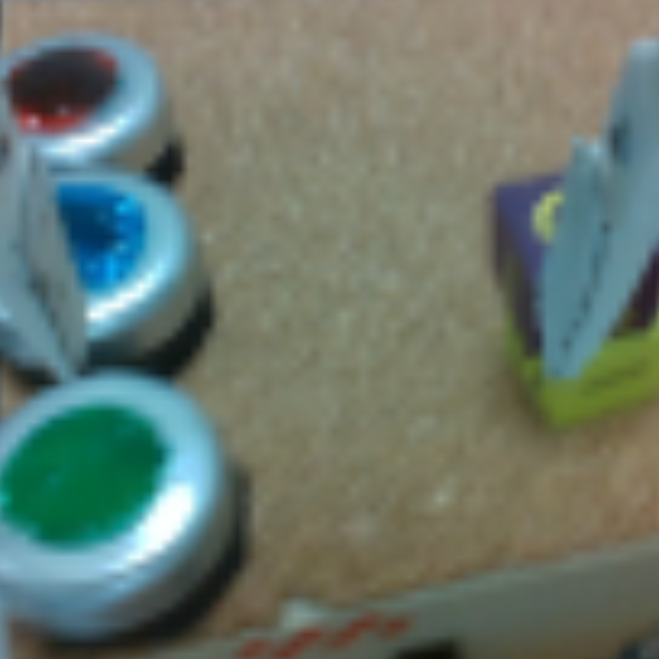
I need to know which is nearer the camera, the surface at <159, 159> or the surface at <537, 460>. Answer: The surface at <537, 460>.
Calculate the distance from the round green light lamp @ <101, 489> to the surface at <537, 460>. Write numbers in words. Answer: Twelve centimetres.
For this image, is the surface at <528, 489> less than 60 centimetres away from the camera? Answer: Yes.
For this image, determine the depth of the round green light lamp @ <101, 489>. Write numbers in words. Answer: Twenty-six centimetres.
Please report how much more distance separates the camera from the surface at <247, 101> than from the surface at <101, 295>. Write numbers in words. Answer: Ten centimetres.
